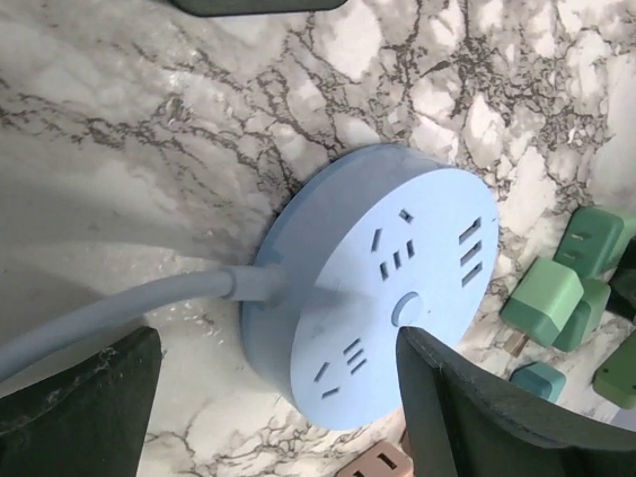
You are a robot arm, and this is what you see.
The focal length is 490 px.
[request] left/right distance from the fingertips to the green plug at (547, 293)
No need to be exact.
[reply] 153 mm right
[request] Tell me if the tool tip is pointed at the socket at (381, 243) with no more than 20 mm of miss. Answer yes or no.
[reply] no
[request] How far in front of the end effector tip, along its axis, is the socket at (381, 243)? No need to be exact.
[reply] 26 mm
[request] tcp to the green plug at (547, 293) along the approach axis, how far
No need to be exact.
[reply] 96 mm
